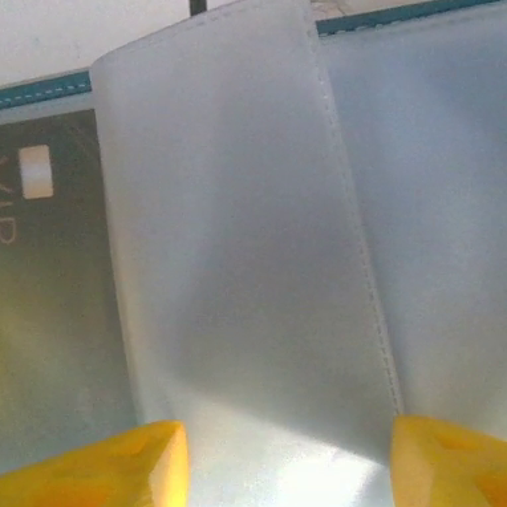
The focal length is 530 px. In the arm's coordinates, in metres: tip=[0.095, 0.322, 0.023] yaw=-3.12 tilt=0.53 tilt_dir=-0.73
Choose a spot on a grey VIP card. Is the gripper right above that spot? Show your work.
Grey VIP card: at (44, 339)
Where the gripper would land: (292, 442)
Error right in the image ~ -0.060 m
Error up in the image ~ 0.013 m
Image right, in the arm's axes = (cos(yaw), sin(yaw)) = (cos(-3.12), sin(-3.12)) = (-1.000, -0.022)
Image up, in the arm's axes = (-sin(yaw), cos(yaw)) = (0.022, -1.000)
Move = error right * image right + error up * image up = -0.060 * (-1.000, -0.022) + 0.013 * (0.022, -1.000) = (0.060, -0.012) m
Target = tip + move = (0.095, 0.322) + (0.060, -0.012) = (0.155, 0.310) m
Length of the move = sqrt(0.060**2 + (-0.012)**2) = 0.061 m
Lined up (within 0.02 m)? 0.061 >= 0.02, so no
